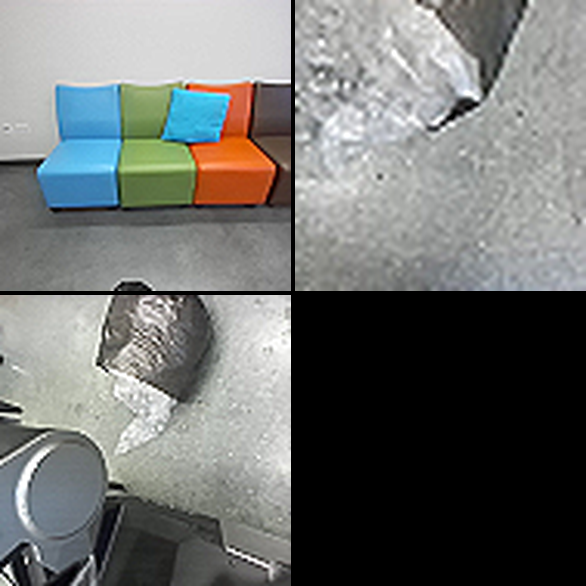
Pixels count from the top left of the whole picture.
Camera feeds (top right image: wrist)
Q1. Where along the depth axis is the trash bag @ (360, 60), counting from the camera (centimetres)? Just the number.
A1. 40.0

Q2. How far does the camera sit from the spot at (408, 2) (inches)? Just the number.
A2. 12.5

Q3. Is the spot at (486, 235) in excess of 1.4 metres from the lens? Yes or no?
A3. No.

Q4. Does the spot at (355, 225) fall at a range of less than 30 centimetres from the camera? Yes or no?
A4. No.

